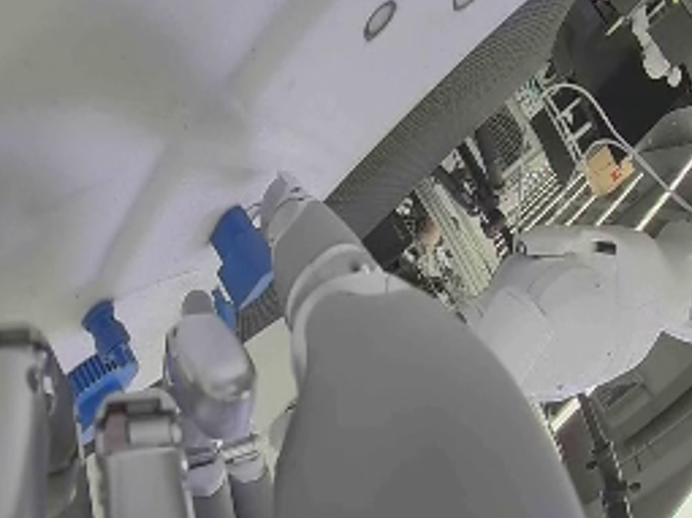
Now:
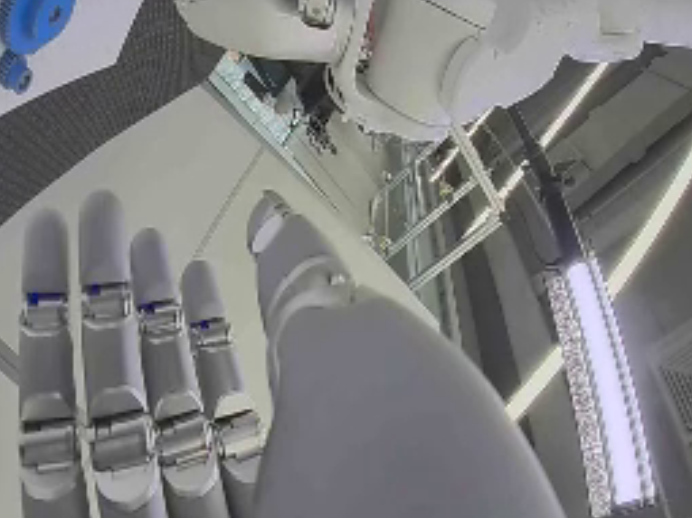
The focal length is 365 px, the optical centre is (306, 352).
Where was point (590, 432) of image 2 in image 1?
out of view
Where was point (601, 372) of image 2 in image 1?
out of view
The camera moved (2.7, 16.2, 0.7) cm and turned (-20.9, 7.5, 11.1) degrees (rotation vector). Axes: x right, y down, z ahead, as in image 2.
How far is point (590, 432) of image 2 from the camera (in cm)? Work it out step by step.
Match in image 1: out of view, so can't triangulate
Depth by eye ≈ 47.6 cm
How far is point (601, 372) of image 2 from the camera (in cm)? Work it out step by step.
Match in image 1: out of view, so can't triangulate
Depth by eye ≈ 48.3 cm
